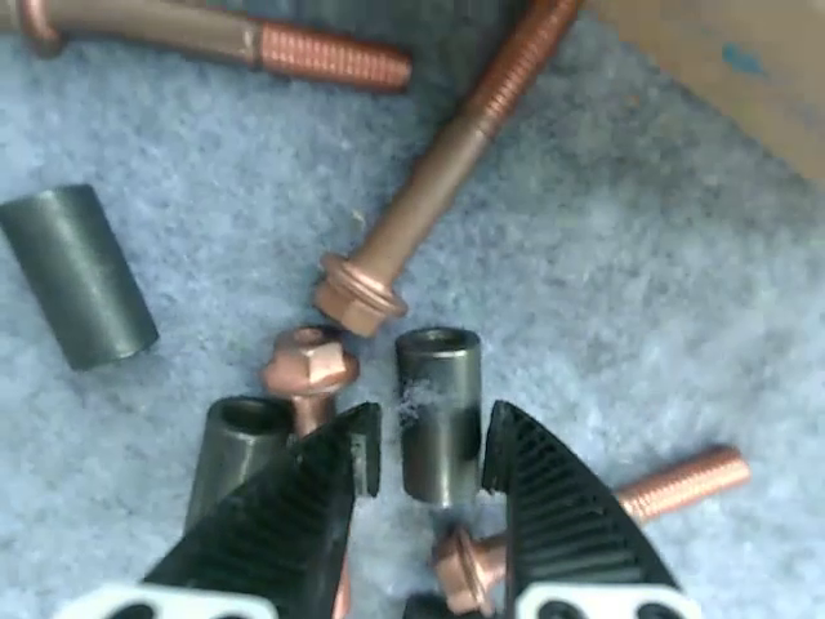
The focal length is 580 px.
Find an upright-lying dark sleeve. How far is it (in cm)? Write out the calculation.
Position in the image: (438, 414)
Opposite edges: (438, 326), (438, 511)
Apparent span = 511 - 326 = 185 px
True span: about 3.8 cm
Depth = focal length * true span / apparent span = 580 * 3.8 / 185 = 11.9 cm
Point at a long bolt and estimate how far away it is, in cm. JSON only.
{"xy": [438, 179], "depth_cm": 11.2}
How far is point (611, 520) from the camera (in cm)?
9.0
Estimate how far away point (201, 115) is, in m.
0.12
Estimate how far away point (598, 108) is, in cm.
11.6
